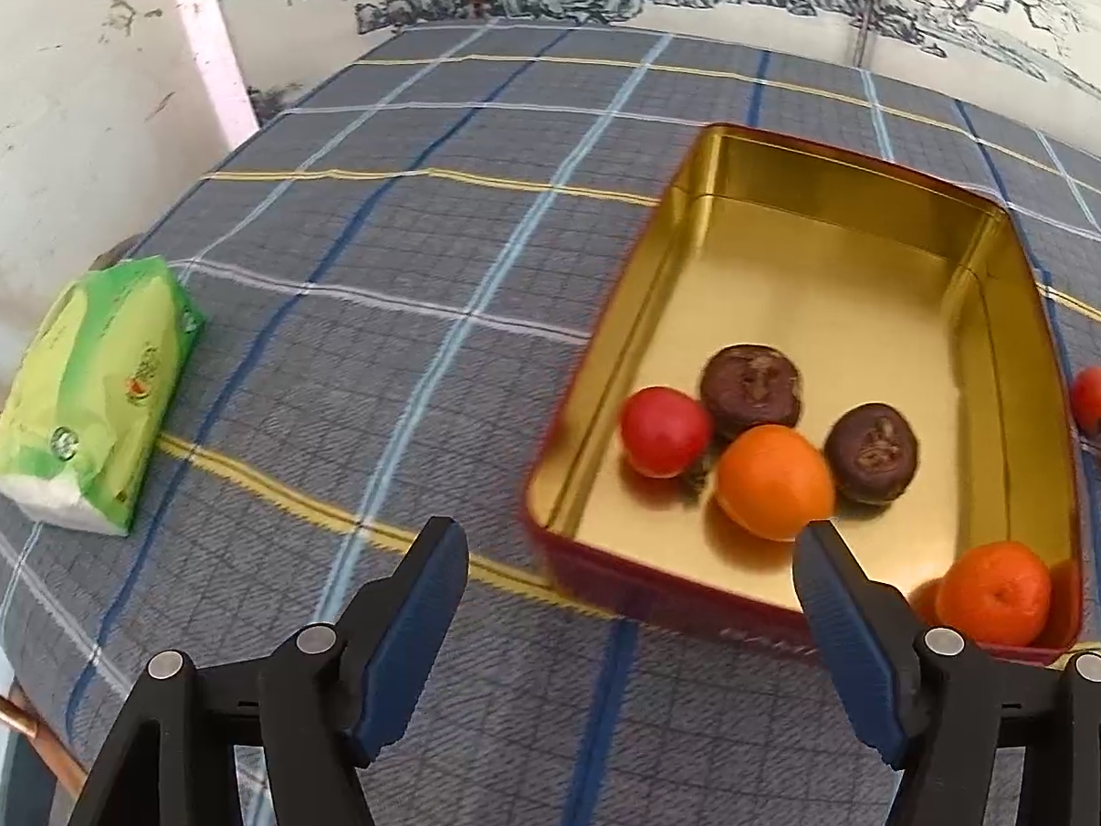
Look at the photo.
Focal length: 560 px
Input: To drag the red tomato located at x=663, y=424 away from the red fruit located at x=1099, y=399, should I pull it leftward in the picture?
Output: Yes.
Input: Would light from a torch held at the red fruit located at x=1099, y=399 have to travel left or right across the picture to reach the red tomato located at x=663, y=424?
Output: Left.
